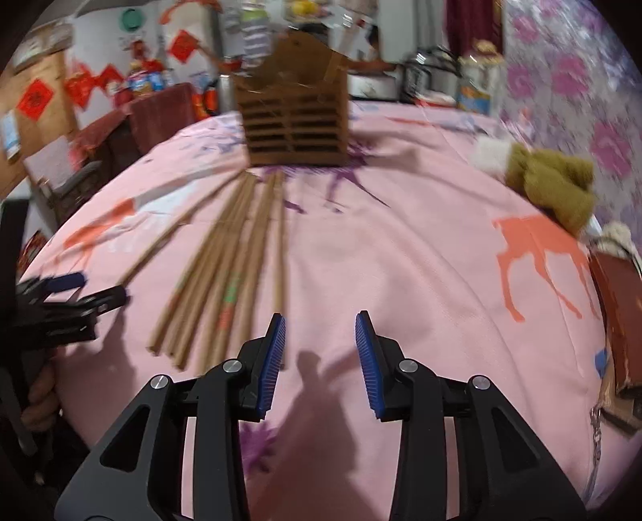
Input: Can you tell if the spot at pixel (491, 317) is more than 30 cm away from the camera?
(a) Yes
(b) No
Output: (b) No
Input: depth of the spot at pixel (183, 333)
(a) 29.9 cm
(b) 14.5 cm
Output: (b) 14.5 cm
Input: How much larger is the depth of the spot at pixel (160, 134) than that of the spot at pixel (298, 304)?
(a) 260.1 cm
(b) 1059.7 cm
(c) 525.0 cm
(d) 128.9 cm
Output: (d) 128.9 cm
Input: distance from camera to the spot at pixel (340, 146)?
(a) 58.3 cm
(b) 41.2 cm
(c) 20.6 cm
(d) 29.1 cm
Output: (d) 29.1 cm
